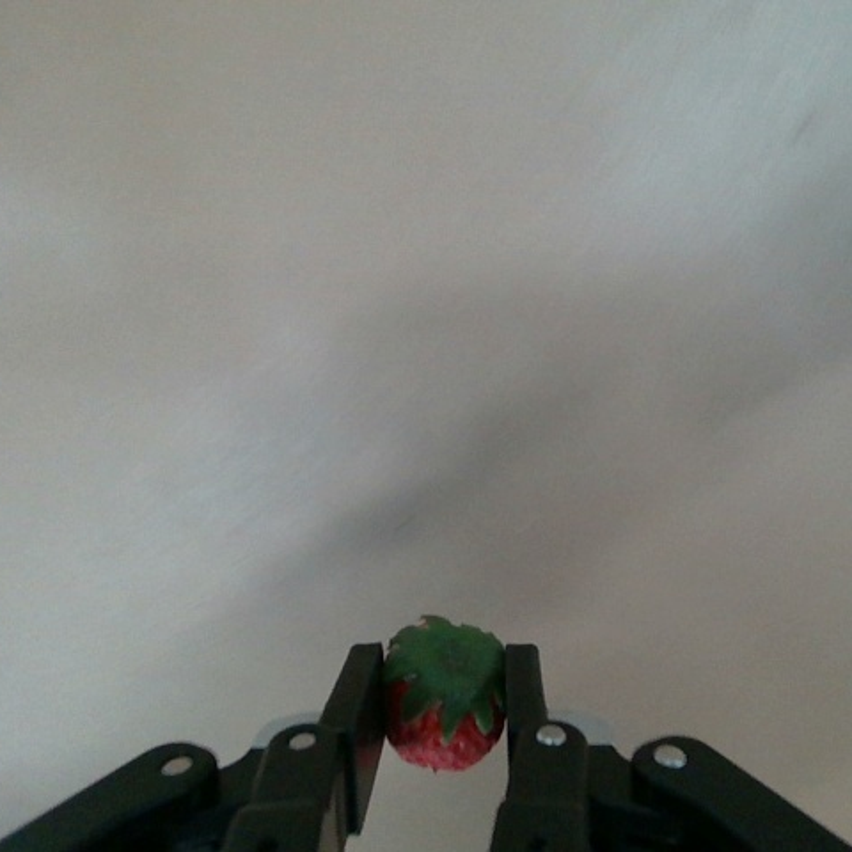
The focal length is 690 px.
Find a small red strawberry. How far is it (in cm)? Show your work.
Location: (442, 675)
Edge pixels: (443, 618), (443, 769)
Size in pixels = 769 - 618 = 151 px
Real size: about 3.3 cm
Depth = focal length * real size / size in pixels = 690 * 3.3 / 151 = 15.1 cm
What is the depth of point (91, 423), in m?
0.325
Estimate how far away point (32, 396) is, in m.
0.326
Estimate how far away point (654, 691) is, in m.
0.318
